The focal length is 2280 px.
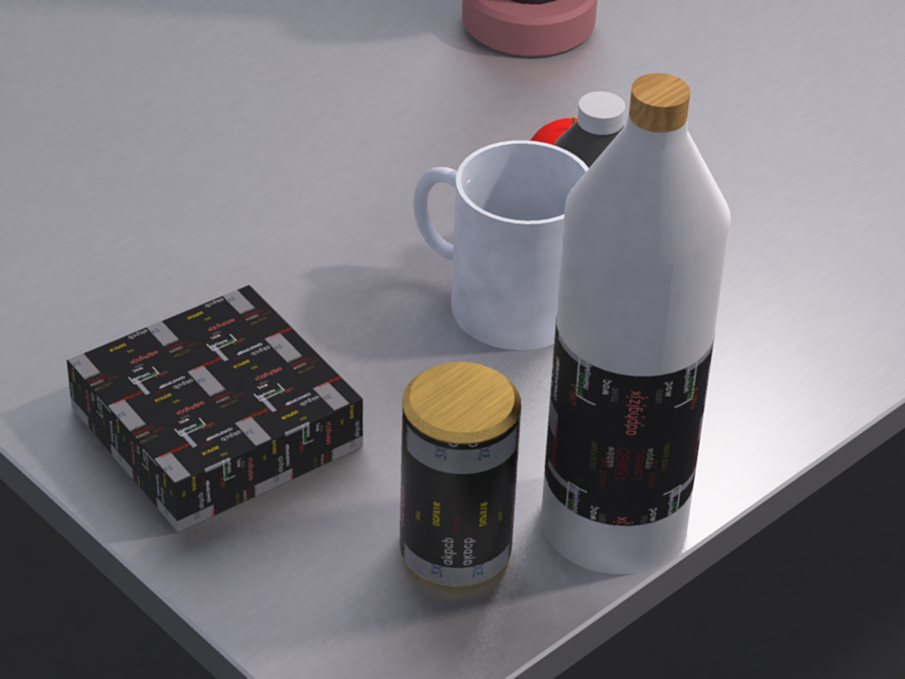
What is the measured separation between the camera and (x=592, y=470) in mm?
1280

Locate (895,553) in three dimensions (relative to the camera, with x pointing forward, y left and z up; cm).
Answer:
(263.7, -51.3, -24.8)

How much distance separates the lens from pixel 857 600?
2579 mm

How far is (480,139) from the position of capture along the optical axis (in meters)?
1.649

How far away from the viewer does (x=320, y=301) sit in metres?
1.506

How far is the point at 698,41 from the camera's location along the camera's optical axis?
69.06 inches

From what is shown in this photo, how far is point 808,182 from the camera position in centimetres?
162.1

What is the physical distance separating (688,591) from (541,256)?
122.3cm

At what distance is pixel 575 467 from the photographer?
1.287 meters

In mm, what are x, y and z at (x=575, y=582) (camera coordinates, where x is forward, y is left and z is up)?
(1322, -71, -141)

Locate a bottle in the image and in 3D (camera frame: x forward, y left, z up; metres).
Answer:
[633, 340], at (1.210, -0.096, -0.001)

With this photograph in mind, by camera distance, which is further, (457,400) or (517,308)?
(517,308)

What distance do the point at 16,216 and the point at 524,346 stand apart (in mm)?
370

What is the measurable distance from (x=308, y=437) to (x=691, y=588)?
1292mm

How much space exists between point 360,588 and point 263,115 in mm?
474

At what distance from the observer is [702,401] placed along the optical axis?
1.272m

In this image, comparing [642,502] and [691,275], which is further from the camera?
[642,502]

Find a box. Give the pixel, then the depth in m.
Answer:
(215, 406), 1.366 m

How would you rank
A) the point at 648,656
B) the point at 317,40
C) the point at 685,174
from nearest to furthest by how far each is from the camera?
1. the point at 685,174
2. the point at 317,40
3. the point at 648,656
